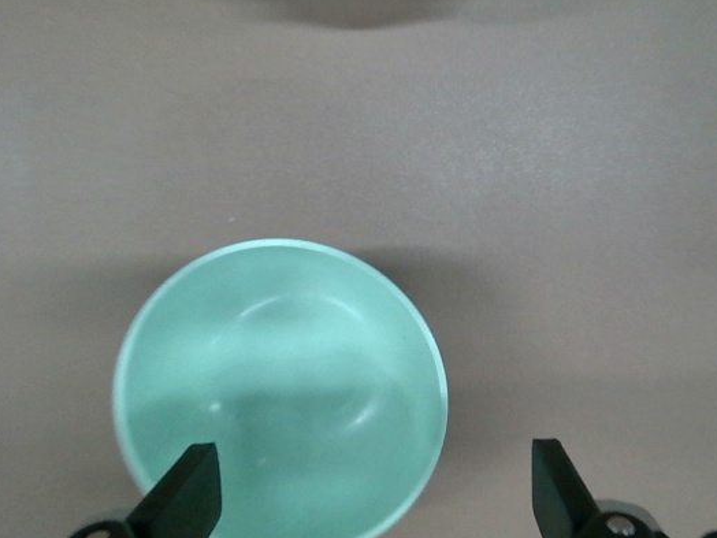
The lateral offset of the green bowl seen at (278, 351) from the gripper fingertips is 5 centimeters to the left.
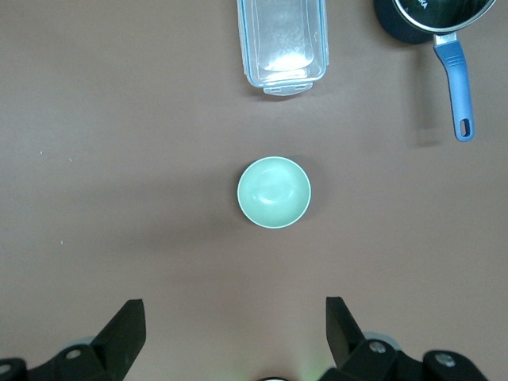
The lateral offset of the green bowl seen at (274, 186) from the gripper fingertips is 5 centimeters to the right.
